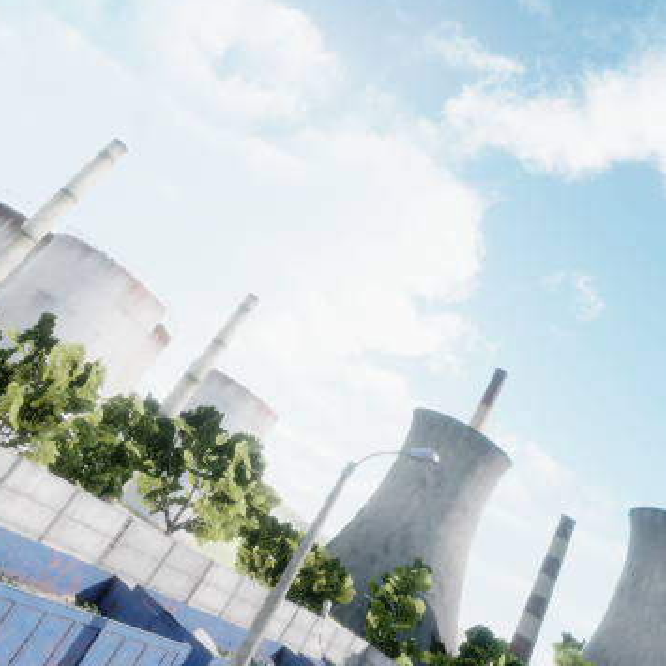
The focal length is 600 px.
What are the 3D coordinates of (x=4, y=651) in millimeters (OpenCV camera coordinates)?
(-7384, 6986, 15558)

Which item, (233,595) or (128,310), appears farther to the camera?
(128,310)

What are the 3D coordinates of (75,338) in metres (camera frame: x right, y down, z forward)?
(-22.53, -0.07, 55.20)

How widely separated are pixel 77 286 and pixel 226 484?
96.4 ft

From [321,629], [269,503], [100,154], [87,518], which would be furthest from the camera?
[100,154]

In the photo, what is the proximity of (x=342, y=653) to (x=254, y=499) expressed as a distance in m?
15.3

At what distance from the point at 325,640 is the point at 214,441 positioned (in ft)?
53.5

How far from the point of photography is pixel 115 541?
26194 mm

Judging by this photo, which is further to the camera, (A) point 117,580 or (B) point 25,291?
(B) point 25,291

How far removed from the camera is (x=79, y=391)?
2519cm

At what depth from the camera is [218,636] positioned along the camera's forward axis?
28.6m

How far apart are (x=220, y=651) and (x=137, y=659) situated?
28.2 feet

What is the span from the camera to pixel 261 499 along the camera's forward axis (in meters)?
35.4

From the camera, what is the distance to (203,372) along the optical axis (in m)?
68.2

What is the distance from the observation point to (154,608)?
23.3 m

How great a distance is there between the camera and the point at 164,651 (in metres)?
19.7

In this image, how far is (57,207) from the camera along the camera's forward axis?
2019 inches

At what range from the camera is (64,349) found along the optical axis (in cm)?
2556

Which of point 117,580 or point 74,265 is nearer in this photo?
point 117,580

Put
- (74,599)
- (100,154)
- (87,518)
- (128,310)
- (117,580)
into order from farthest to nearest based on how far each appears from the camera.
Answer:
1. (128,310)
2. (100,154)
3. (87,518)
4. (117,580)
5. (74,599)

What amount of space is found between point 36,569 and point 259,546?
18.9m

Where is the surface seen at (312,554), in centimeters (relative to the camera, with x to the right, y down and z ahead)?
(-106, 1244, 3799)

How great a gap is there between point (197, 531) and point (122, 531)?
10.3m
